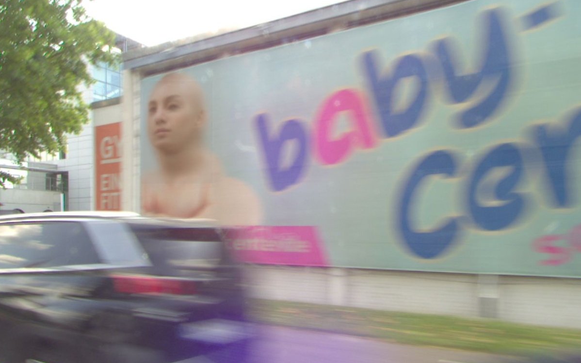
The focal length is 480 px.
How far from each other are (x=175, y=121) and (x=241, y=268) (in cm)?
1239

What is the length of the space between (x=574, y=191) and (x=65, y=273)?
9.76 meters

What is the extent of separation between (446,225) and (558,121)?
121 inches

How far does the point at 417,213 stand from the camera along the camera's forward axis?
37.0ft

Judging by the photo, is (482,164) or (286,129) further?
(286,129)

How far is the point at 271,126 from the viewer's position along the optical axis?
13.7m

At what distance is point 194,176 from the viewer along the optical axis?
15.1 meters

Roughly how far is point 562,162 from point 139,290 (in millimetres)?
9468

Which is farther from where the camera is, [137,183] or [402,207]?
[137,183]

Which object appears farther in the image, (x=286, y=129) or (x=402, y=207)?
(x=286, y=129)

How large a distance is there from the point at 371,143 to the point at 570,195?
452 cm

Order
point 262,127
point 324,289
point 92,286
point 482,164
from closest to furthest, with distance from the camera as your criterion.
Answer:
point 92,286 < point 482,164 < point 324,289 < point 262,127

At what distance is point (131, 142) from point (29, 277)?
13525mm

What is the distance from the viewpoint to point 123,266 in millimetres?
3167

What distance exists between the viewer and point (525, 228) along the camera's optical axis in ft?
33.0

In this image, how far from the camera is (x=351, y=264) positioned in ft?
39.7

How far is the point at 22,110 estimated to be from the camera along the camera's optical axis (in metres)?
19.6

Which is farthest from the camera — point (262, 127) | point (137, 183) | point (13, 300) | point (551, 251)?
point (137, 183)

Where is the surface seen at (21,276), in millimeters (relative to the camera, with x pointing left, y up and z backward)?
(2042, -695, -3573)

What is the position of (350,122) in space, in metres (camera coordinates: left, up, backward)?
(-1.56, 1.44, -12.43)

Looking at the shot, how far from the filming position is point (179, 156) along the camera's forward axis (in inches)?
610

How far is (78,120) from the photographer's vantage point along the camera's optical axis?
90.0 ft

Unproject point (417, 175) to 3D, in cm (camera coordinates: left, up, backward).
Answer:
(-303, 14, -1138)
